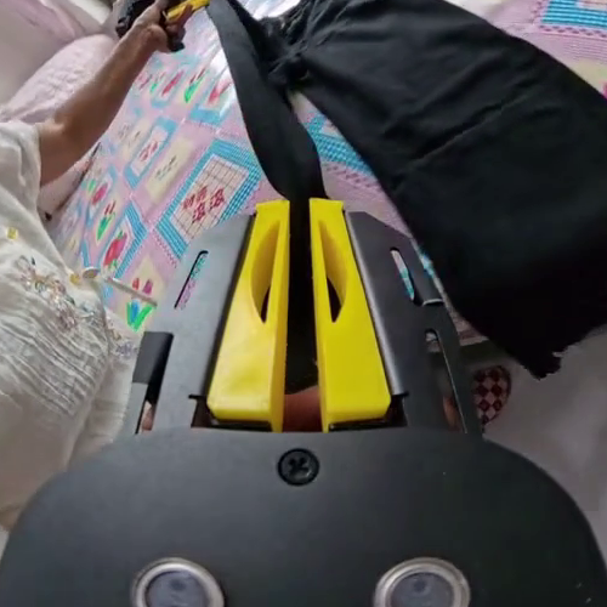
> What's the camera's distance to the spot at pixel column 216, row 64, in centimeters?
Its depth is about 95.7 cm.
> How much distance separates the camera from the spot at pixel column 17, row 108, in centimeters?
The camera is 140.7 cm from the spot at pixel column 17, row 108.
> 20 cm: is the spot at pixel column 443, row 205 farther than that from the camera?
Yes
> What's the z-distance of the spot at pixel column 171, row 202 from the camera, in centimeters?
Somewhere near 80.4 cm.
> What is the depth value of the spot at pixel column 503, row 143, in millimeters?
Estimated at 311 mm.
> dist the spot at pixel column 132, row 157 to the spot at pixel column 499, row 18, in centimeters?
Around 130.5 cm.
